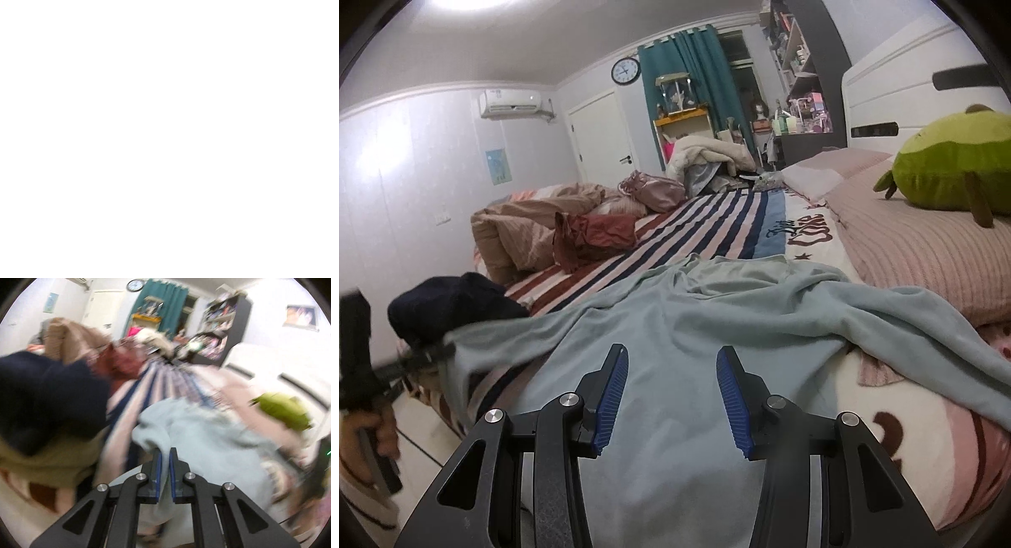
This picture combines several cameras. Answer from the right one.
depth to the pale blue garment at (x=695, y=319) ... 0.295 m
less depth (the red garment at (x=596, y=231) vs the spot at (x=716, y=105)) ... the red garment at (x=596, y=231)
measured distance the red garment at (x=596, y=231) to the pale blue garment at (x=695, y=319) ... 0.553 m
the spot at (x=755, y=270) to the spot at (x=555, y=172) straight line ... 3.505 m
nearest to cam (the spot at (x=835, y=167)|the spot at (x=555, y=172)) ... the spot at (x=835, y=167)
extra depth of the spot at (x=486, y=145) over the spot at (x=869, y=408) ... 1.870 m
camera depth of the spot at (x=755, y=270) ... 0.400 m
